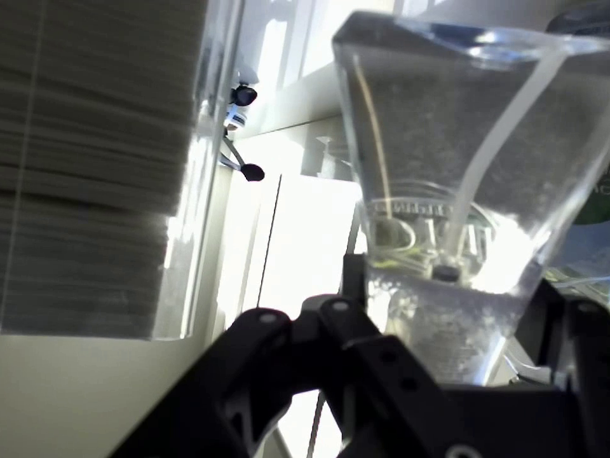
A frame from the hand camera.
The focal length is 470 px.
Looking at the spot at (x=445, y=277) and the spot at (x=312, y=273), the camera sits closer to the spot at (x=445, y=277).
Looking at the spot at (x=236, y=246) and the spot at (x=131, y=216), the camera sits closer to the spot at (x=131, y=216).
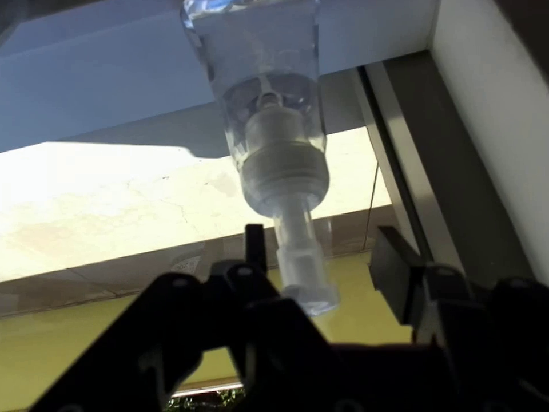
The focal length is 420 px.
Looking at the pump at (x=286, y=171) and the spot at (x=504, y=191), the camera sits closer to the pump at (x=286, y=171).
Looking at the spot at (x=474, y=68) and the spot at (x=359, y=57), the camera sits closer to the spot at (x=474, y=68).
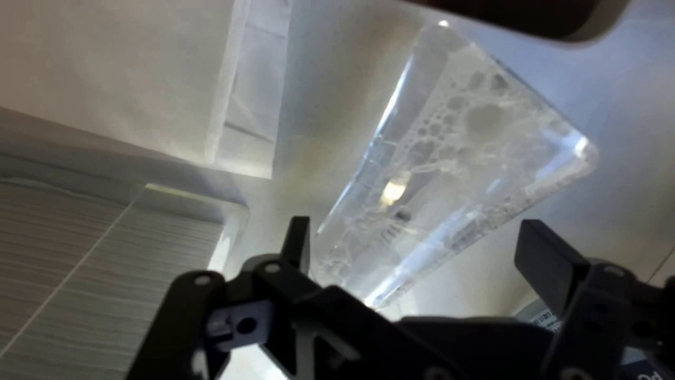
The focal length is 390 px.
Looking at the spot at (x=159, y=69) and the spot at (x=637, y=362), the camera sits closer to the spot at (x=159, y=69).
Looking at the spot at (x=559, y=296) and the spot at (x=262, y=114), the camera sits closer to the spot at (x=559, y=296).
